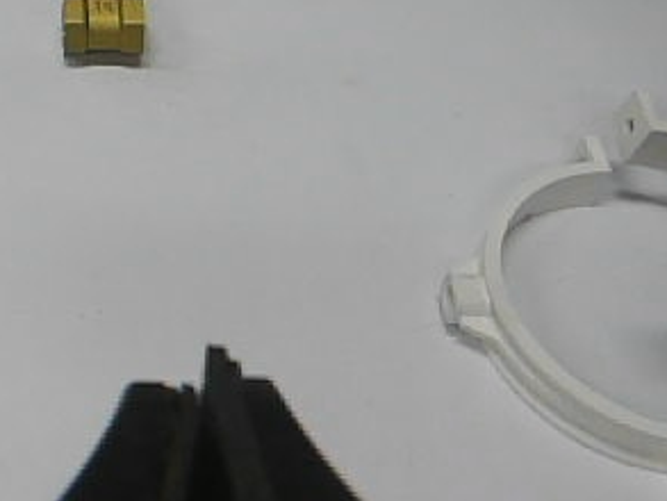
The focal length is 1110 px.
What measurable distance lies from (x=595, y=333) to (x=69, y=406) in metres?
0.189

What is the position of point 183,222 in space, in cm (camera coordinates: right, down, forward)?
(-5.6, -1.0, 41.2)

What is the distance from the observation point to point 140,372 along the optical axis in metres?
0.369

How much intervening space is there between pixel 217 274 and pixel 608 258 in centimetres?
15.1

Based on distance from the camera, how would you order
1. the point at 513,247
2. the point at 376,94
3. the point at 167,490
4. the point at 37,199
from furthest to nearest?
the point at 376,94, the point at 513,247, the point at 37,199, the point at 167,490

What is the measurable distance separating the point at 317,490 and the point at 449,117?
0.390 metres

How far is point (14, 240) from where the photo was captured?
0.391 meters

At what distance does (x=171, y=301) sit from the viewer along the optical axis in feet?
1.277

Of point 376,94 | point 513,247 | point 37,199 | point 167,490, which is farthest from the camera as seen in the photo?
point 376,94

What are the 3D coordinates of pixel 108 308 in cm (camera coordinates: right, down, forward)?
(-7.8, 2.0, 38.2)

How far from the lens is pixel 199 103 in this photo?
17.77 inches

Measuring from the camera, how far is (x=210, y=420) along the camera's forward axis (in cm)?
11.2

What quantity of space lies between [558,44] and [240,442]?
440 millimetres

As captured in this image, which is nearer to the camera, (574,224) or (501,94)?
(574,224)

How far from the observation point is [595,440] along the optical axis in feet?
1.263

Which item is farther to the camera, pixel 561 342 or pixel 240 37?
pixel 240 37

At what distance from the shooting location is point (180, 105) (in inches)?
17.66

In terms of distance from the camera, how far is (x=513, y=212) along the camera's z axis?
0.423 meters

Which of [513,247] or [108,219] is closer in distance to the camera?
[108,219]

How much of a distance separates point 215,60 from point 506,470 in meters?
0.207

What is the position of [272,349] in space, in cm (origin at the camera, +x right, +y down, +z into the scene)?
(-2.1, 3.4, 38.6)

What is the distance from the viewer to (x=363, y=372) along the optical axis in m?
0.387

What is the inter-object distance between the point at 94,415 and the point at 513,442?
0.138 m
